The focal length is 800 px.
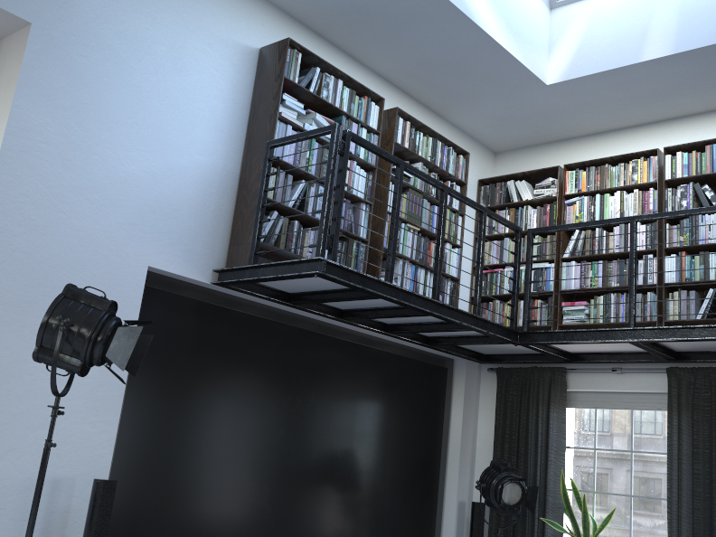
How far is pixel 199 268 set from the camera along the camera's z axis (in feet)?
16.6

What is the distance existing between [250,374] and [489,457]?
105 inches

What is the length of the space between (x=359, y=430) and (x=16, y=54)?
11.7 ft

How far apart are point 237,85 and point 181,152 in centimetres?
70

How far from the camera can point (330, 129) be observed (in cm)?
477

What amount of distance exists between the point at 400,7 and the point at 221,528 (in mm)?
3690

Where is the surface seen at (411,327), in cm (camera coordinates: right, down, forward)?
(42, 45, 617)

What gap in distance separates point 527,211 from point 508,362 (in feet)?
4.51

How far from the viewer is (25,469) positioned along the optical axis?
164 inches

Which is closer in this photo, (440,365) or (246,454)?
(246,454)

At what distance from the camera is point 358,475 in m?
6.20

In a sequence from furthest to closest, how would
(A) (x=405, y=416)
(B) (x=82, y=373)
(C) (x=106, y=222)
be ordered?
(A) (x=405, y=416), (C) (x=106, y=222), (B) (x=82, y=373)

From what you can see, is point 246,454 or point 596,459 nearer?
point 246,454

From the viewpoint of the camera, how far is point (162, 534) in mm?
4873

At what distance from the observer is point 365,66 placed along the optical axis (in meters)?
6.46

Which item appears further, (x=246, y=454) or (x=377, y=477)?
(x=377, y=477)

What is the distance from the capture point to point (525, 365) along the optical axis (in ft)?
23.3

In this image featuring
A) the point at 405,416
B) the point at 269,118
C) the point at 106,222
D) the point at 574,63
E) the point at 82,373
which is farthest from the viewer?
the point at 405,416

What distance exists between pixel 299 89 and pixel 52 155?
1776 millimetres

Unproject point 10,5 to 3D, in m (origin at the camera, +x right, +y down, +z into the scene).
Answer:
(-1.83, -1.39, 4.27)

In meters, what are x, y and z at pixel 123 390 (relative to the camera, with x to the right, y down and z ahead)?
(-1.32, 0.68, 4.61)

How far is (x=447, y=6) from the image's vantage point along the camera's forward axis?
5.48m

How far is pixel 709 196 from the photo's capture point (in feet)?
20.0
